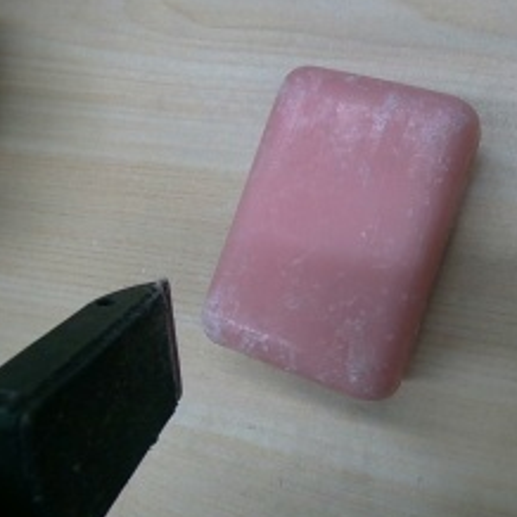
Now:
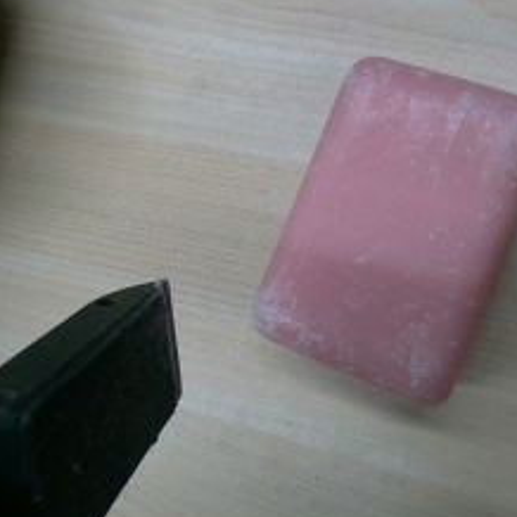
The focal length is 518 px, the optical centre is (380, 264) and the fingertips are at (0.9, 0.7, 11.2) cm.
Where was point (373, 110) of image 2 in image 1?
[304, 116]
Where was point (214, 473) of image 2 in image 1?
[183, 479]
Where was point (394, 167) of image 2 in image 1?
[326, 169]
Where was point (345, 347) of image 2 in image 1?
[286, 347]
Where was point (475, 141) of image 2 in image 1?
[401, 139]
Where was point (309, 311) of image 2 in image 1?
[251, 314]
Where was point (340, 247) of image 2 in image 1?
[278, 250]
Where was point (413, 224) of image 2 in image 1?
[345, 224]
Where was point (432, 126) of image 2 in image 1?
[360, 128]
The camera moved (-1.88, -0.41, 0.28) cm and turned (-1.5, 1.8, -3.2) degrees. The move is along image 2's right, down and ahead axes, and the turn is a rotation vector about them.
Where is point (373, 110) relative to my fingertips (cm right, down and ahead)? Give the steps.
Same point in image 1: (304, 116)
Lens distortion: small
Corrected for the turn = (304, 116) rotated by (1.5, -1.8, 3.2) degrees = (296, 96)
Disparity in x = 296 - 373 = -77 px
Pixels from centre = 296 - 380 = -84 px
Depth = (focal length × move right - pixels from centre × move ahead) / disparity = (518 × (-1.88) - (-84) × 0.28) / (-77) = (-973.84 - (-23.52)) / (-77) = -950.32 / (-77) = 12.3 cm
Right of the camera = (x - centre x) × depth / focal length = (373 - 380) × 12.3 / 518 = -0.2 cm
Down from the camera = (y - centre y) × depth / focal length = (110 - 264) × 12.3 / 518 = -3.7 cm
Offset = (right, down, depth) - fingertips = (-0.2, -3.7, 12.3) - (0.9, 0.7, 11.2) = (-1.1, -4.4, 1.1) cm
Is that point where the fingertips would close? no
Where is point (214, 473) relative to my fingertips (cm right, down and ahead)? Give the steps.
Same point in image 1: (183, 479)
Lens distortion: small
Corrected for the turn = (183, 479) rotated by (1.5, -1.8, 3.2) degrees = (155, 454)
Disparity in x = 155 - 214 = -59 px
Pixels from centre = 155 - 380 = -225 px
Depth = (focal length × move right - pixels from centre × move ahead) / disparity = (518 × (-1.88) - (-225) × 0.28) / (-59) = (-973.84 - (-63)) / (-59) = -910.84 / (-59) = 15.4 cm
Right of the camera = (x - centre x) × depth / focal length = (214 - 380) × 15.4 / 518 = -4.9 cm
Down from the camera = (y - centre y) × depth / focal length = (473 - 264) × 15.4 / 518 = 6.2 cm
Offset = (right, down, depth) - fingertips = (-4.9, 6.2, 15.4) - (0.9, 0.7, 11.2) = (-5.8, 5.5, 4.2) cm
Is that point where the fingertips would close? no
